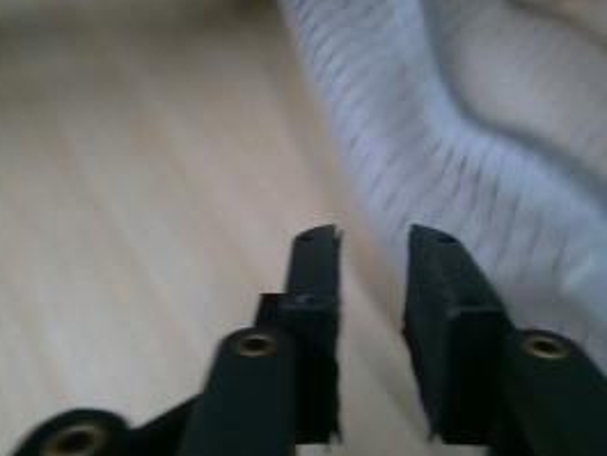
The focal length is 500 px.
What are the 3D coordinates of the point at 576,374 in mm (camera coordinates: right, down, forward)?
(34, 18, 61)

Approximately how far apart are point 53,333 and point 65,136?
75mm

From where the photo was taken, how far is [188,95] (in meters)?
0.184

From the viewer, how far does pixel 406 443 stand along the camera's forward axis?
0.399 feet

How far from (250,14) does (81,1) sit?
0.080m

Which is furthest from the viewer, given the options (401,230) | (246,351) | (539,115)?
(539,115)

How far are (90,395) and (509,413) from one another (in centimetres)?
11.6

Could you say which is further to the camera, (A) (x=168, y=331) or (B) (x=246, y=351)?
(A) (x=168, y=331)

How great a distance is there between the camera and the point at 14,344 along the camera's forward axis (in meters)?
0.150

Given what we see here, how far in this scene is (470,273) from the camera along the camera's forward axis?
79 mm

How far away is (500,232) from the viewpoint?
121 mm

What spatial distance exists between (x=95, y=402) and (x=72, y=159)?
0.284ft

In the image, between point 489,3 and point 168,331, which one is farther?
point 489,3

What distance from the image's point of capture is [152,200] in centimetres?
16.6

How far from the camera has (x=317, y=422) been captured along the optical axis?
0.076 metres

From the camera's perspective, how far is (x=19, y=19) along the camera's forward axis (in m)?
0.220

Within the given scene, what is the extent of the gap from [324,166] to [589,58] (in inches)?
3.91

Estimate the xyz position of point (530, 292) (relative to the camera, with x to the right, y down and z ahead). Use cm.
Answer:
(5.3, 1.5, 11.3)

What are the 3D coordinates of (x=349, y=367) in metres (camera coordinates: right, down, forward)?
(0.012, 0.037, 0.132)

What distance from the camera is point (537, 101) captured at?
162 mm

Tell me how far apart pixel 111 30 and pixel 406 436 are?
0.189m

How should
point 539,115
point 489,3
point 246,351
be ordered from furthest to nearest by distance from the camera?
point 489,3
point 539,115
point 246,351
